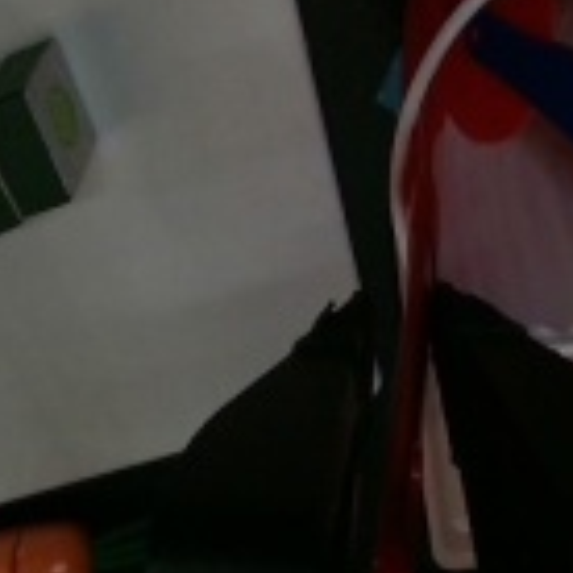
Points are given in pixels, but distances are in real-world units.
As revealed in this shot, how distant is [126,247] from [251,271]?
58 millimetres

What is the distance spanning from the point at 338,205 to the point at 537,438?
0.722ft

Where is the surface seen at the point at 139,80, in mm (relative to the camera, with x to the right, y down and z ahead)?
(-60, -63, 269)

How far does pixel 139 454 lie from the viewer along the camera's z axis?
374 mm

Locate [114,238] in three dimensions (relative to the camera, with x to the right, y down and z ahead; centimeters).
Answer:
(-7.8, -1.7, 30.5)

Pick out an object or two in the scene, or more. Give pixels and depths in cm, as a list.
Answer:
- orange toy [14,570]: 38.4 cm

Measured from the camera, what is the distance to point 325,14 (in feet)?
0.836

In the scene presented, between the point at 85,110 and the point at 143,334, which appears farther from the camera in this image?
the point at 143,334

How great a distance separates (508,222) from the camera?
0.223m

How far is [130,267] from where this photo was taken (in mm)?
313

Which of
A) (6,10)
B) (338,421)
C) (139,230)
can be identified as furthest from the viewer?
(139,230)

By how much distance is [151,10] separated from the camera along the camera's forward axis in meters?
0.254

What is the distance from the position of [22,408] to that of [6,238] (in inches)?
3.28

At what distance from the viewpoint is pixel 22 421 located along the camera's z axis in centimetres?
36.1

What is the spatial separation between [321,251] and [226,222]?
46 mm

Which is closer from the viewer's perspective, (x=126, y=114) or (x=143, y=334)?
(x=126, y=114)

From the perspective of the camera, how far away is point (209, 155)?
285 millimetres

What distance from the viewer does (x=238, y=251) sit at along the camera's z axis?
12.18 inches
